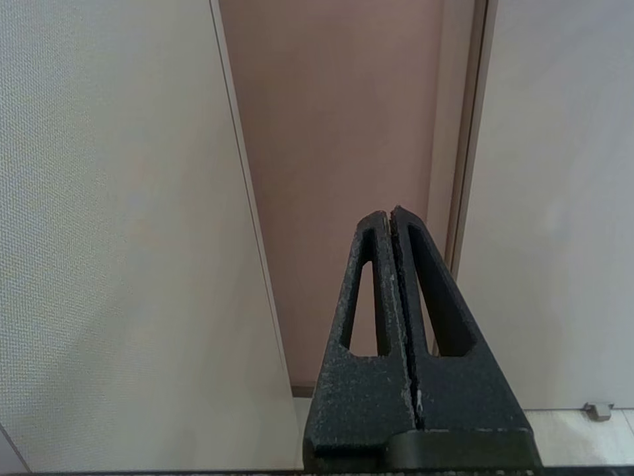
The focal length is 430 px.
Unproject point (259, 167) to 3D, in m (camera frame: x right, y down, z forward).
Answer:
(-0.087, -0.108, 0.671)

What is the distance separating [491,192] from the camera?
1.926 ft

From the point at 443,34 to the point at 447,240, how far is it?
11.69 inches

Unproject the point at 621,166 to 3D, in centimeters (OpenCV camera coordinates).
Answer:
(39.8, -9.3, 53.1)

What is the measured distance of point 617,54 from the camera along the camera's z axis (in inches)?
18.27

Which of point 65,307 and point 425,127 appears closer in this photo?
point 65,307

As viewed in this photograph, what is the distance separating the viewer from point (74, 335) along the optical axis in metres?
0.246

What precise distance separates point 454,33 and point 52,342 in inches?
20.10

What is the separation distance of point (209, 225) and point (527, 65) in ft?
1.338

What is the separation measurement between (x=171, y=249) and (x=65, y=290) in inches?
5.04

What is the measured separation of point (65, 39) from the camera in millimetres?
242

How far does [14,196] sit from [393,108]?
47.9cm

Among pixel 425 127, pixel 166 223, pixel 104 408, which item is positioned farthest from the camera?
pixel 425 127

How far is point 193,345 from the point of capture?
16.10 inches

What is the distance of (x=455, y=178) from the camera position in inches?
23.75

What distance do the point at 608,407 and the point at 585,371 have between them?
4.38 inches

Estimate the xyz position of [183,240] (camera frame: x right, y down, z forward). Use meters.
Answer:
(-0.116, 0.003, 0.388)

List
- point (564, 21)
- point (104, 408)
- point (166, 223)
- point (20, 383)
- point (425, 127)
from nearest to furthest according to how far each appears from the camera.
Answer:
point (20, 383) → point (104, 408) → point (166, 223) → point (564, 21) → point (425, 127)

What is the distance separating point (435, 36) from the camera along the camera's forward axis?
0.525m

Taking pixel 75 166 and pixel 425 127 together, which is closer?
pixel 75 166

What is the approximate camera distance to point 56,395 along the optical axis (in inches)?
9.12

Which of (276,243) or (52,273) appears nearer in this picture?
(52,273)

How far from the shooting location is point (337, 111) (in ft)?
1.975
